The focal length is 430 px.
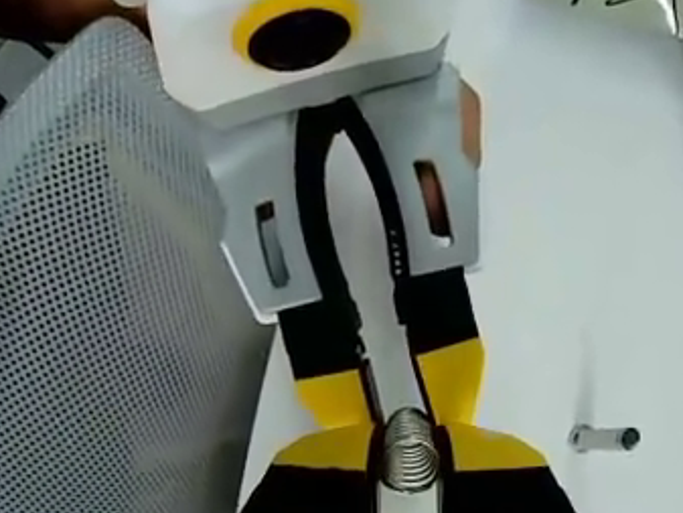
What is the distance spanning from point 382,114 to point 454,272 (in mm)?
53

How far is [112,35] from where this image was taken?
0.15m

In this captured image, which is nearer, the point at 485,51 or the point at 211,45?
the point at 211,45

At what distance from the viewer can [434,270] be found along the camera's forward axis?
0.414 ft

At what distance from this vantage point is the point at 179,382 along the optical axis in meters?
0.23

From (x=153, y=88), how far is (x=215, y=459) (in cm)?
22.2

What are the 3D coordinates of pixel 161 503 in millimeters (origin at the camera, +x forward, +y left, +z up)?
(210, 112, -147)

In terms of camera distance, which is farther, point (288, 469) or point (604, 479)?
point (604, 479)

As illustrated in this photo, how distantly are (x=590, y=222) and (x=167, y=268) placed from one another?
26.2 centimetres

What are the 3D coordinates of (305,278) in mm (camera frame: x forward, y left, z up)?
(131, 11, -7)

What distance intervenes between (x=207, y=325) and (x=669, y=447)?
292 millimetres

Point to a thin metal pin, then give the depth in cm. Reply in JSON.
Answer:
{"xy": [606, 438], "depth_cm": 16.2}

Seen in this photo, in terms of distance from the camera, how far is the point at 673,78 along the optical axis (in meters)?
0.29

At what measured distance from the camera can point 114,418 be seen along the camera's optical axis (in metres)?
0.19

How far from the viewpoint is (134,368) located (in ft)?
0.67

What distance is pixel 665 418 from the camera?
7.61 inches

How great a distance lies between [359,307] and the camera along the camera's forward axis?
0.25 m

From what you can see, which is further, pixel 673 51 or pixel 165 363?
pixel 673 51
